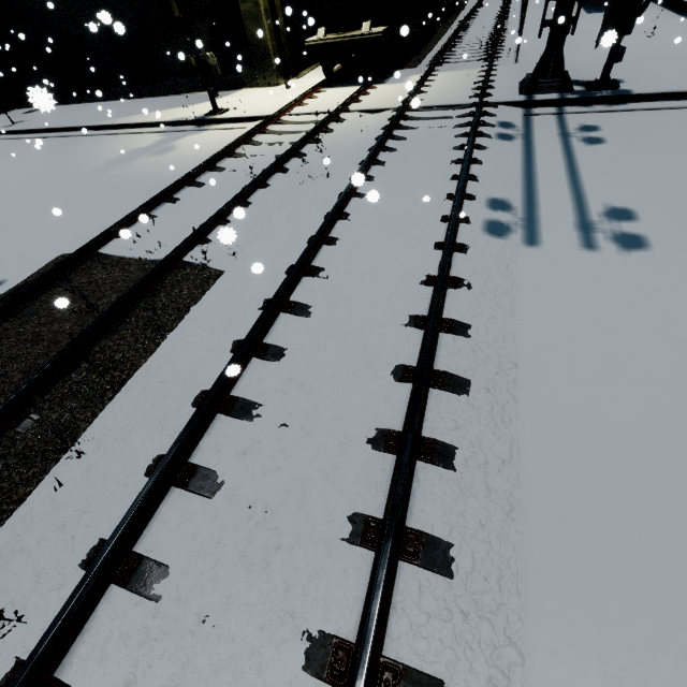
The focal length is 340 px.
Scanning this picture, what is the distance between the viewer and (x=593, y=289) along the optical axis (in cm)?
446

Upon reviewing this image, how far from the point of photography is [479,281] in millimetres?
4641

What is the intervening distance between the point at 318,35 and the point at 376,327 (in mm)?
13621

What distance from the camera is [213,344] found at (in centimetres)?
439

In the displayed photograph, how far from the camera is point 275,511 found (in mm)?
2932

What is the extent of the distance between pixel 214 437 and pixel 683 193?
26.5 feet

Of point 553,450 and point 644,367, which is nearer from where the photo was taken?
point 553,450

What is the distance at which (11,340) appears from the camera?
16.9 ft

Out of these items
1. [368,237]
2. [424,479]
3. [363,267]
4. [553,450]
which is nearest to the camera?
[424,479]

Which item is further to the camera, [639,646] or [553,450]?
[553,450]

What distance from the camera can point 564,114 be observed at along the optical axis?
8.91m

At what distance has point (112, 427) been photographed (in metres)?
3.81

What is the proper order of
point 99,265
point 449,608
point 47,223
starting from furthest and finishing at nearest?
1. point 47,223
2. point 99,265
3. point 449,608

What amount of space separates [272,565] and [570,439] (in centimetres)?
283

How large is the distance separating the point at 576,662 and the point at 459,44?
21.7 meters

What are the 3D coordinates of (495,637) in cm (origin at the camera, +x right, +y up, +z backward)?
(101, -195, -229)

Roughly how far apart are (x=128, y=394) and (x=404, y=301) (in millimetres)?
3603

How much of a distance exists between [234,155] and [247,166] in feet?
3.26

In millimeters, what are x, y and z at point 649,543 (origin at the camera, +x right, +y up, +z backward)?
(2307, -1507, -2586)

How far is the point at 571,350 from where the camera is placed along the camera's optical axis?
3.86 m

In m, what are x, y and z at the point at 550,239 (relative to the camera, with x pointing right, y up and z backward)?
(3.19, 1.60, -5.30)

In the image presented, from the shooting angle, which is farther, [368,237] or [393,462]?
[368,237]

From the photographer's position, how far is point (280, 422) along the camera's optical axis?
3.52 metres
